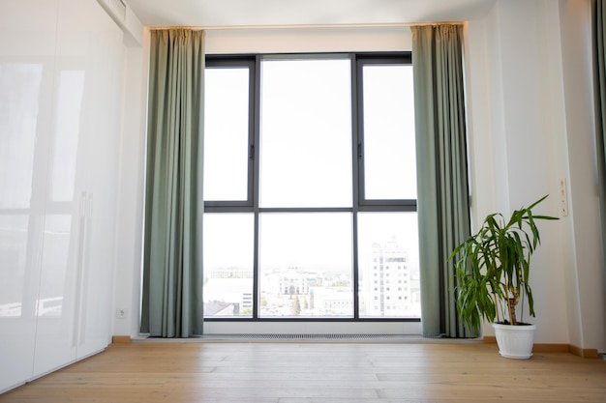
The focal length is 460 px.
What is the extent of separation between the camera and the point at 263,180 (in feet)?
13.1

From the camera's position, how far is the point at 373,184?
13.0ft

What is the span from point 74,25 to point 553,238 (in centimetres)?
353

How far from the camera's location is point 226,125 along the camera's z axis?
405cm

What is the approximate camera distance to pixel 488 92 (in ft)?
12.2

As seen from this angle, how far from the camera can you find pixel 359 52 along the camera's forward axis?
13.2ft

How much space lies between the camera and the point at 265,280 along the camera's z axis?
12.8 ft

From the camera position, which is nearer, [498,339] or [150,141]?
[498,339]

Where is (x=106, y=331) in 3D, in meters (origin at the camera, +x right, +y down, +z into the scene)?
(-1.43, 0.95, 3.35)

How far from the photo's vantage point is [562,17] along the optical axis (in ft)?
10.7

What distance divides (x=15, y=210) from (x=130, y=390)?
1.06m

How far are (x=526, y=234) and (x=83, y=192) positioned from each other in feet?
9.49

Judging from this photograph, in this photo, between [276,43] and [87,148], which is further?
[276,43]

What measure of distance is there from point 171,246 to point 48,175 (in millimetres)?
1243

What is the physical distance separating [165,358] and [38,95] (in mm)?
1754

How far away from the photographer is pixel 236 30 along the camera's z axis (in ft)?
13.0

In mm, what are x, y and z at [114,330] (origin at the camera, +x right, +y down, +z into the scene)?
(-1449, 991, 3535)

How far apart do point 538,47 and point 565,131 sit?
733mm

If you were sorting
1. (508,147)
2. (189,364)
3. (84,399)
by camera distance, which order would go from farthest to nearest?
1. (508,147)
2. (189,364)
3. (84,399)

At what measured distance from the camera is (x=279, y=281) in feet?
12.8

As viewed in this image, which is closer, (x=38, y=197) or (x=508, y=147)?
(x=38, y=197)

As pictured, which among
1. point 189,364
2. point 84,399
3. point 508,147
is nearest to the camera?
point 84,399

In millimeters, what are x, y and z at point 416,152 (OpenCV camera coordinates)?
(931, -404, 3762)
